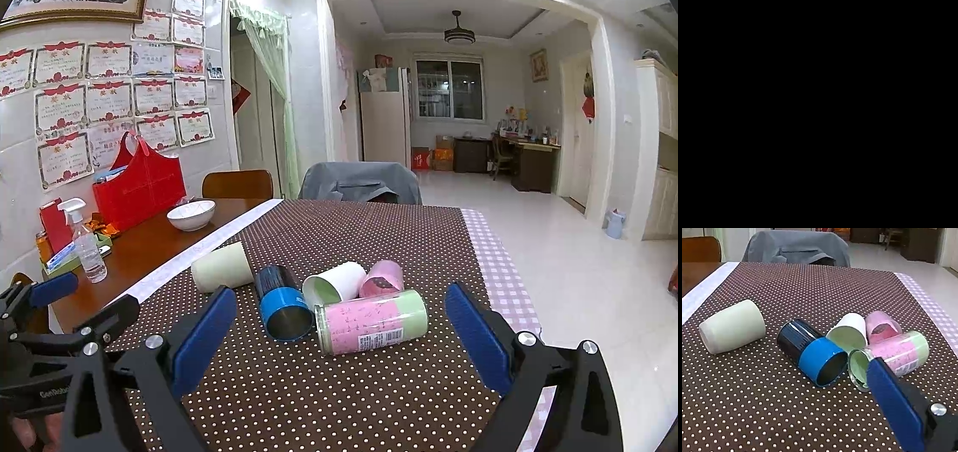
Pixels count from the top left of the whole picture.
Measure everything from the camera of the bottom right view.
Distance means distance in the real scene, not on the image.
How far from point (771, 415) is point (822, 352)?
0.367 ft

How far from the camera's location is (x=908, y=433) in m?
0.081

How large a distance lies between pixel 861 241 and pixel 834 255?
383.0 cm

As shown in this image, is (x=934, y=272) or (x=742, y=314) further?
(x=934, y=272)

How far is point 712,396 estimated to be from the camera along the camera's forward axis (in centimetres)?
30.3

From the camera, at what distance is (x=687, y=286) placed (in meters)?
0.599

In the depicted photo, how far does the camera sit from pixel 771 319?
1.623ft

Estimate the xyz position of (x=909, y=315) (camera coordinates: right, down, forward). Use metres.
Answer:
(0.231, -0.052, 0.551)

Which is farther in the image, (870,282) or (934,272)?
(934,272)

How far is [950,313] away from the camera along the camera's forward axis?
213.4 centimetres

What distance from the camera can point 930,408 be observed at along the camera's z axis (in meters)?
0.080

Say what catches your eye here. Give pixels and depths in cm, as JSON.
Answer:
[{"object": "pale green cup", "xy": [732, 327], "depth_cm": 35.9}]

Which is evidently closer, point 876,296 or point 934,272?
point 876,296

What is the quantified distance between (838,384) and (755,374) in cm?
13.3

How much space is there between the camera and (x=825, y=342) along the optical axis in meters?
0.336

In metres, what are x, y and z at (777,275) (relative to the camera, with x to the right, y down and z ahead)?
(-0.135, -0.209, 0.708)

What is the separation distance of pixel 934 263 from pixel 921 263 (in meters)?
0.374

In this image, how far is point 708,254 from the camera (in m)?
0.908
